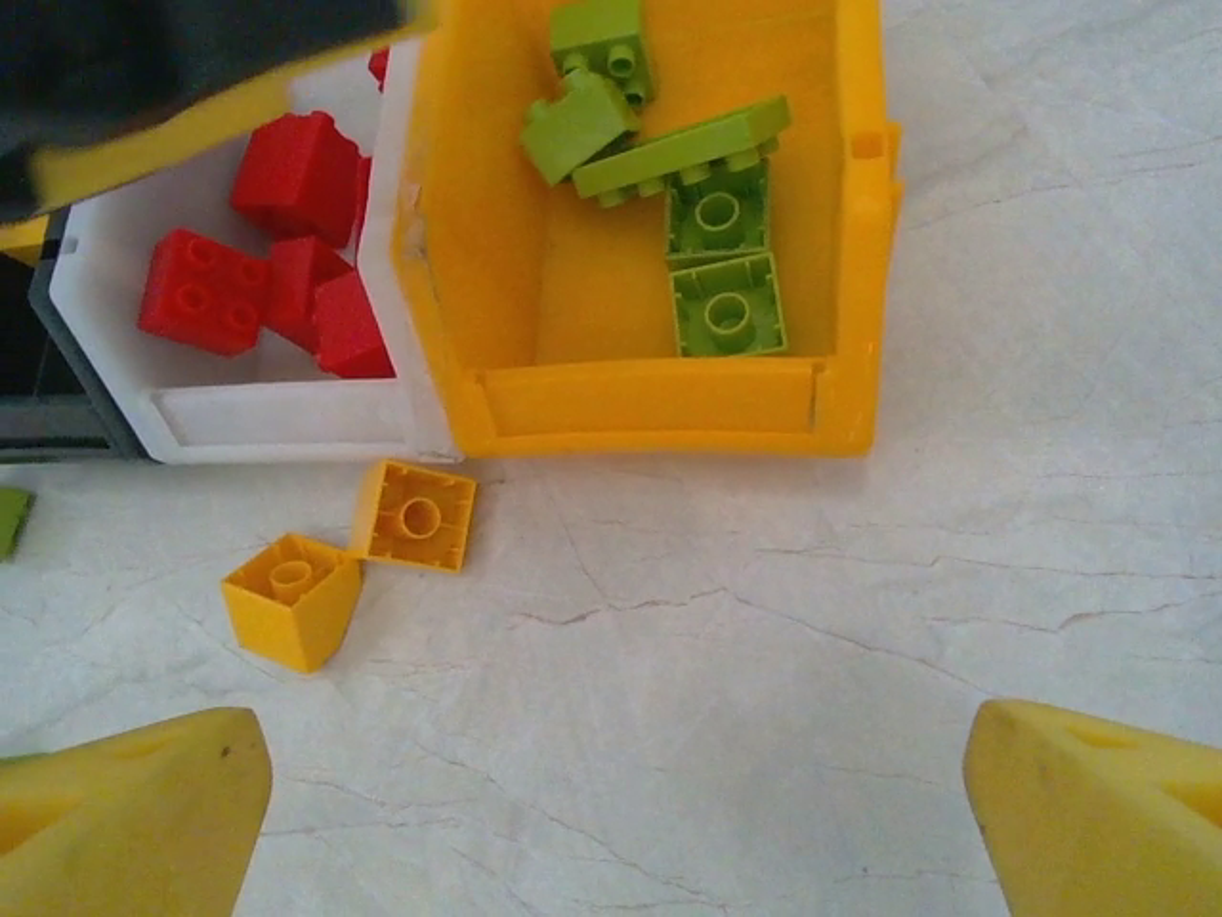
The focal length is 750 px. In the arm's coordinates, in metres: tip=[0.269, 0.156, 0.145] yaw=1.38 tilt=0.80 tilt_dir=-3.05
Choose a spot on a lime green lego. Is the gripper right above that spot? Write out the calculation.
Lime green lego: at (732, 142)
Spot straight below the gripper: (740, 713)
Gap right in the picture: about 0.013 m
Gap up in the picture: about 0.160 m
Picture right, in the arm's axes = (cos(yaw), sin(yaw)) = (cos(1.38), sin(1.38)) = (0.190, 0.982)
Picture up, in the arm's axes = (-sin(yaw), cos(yaw)) = (-0.982, 0.190)
Move = gap right * picture right + gap up * picture up = 0.013 * (0.190, 0.982) + 0.160 * (-0.982, 0.190) = (-0.155, 0.043) m
New position = tip + move = (0.269, 0.156) + (-0.155, 0.043) = (0.114, 0.199) m
Distance to move = sqrt((-0.155)^2 + 0.043^2) = 0.161 m
Lined up (within 0.02 m)? 0.161 >= 0.02, so no
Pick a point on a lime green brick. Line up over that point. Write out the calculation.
Lime green brick: at (566, 132)
Spot straight below the gripper: (740, 713)
Gap right in the picture: about -0.039 m
Gap up in the picture: about 0.177 m
Picture right, in the arm's axes = (cos(yaw), sin(yaw)) = (cos(1.38), sin(1.38)) = (0.190, 0.982)
Picture up, in the arm's axes = (-sin(yaw), cos(yaw)) = (-0.982, 0.190)
Move = gap right * picture right + gap up * picture up = -0.039 * (0.190, 0.982) + 0.177 * (-0.982, 0.190) = (-0.181, -0.005) m
New position = tip + move = (0.269, 0.156) + (-0.181, -0.005) = (0.088, 0.151) m
Distance to move = sqrt((-0.181)^2 + (-0.005)^2) = 0.181 m
Lined up already (within 0.02 m)? 0.181 >= 0.02, so no
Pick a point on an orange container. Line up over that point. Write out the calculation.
Orange container: at (537, 287)
Spot straight below the gripper: (740, 713)
Gap right in the picture: about -0.060 m
Gap up in the picture: about 0.140 m
Picture right, in the arm's axes = (cos(yaw), sin(yaw)) = (cos(1.38), sin(1.38)) = (0.190, 0.982)
Picture up, in the arm's axes = (-sin(yaw), cos(yaw)) = (-0.982, 0.190)
Move = gap right * picture right + gap up * picture up = -0.060 * (0.190, 0.982) + 0.140 * (-0.982, 0.190) = (-0.149, -0.032) m
New position = tip + move = (0.269, 0.156) + (-0.149, -0.032) = (0.120, 0.124) m
Distance to move = sqrt((-0.149)^2 + (-0.032)^2) = 0.152 m
Lined up already (within 0.02 m)? 0.152 >= 0.02, so no
